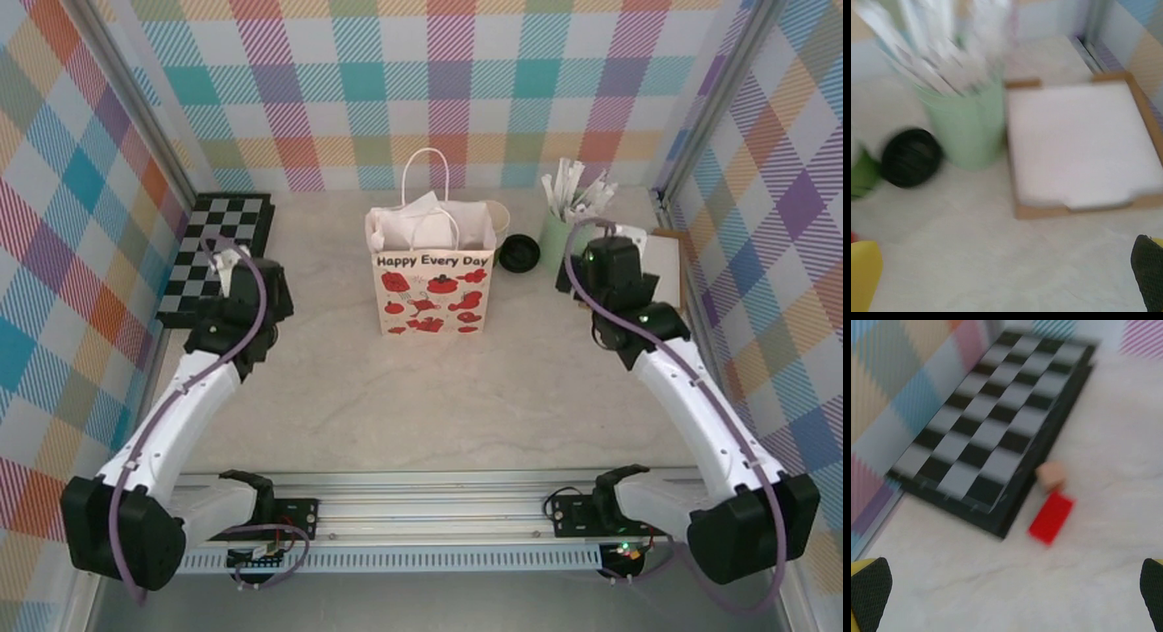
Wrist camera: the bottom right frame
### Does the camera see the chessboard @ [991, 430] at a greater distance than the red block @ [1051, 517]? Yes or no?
Yes.

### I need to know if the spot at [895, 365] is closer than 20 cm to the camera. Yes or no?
No.

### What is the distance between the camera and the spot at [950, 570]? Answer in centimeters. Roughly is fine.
Roughly 31 cm.

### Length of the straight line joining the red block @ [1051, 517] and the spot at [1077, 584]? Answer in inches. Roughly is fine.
Around 3 in.

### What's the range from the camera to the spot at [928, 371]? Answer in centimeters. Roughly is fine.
That's 42 cm.

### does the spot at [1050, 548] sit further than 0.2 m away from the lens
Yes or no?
Yes.

